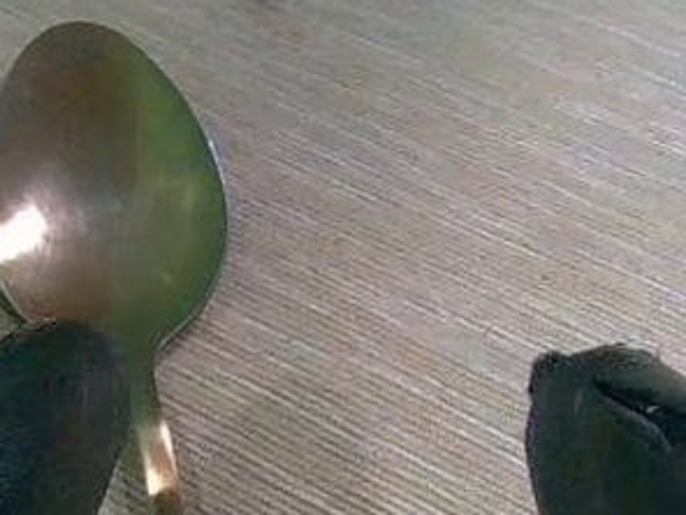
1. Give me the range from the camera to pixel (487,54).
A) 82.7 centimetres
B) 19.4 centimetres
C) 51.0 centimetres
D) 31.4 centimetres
B)
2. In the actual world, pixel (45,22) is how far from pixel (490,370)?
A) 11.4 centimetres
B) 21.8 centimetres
A)
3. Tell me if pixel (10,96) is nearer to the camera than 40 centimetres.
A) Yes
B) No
A)
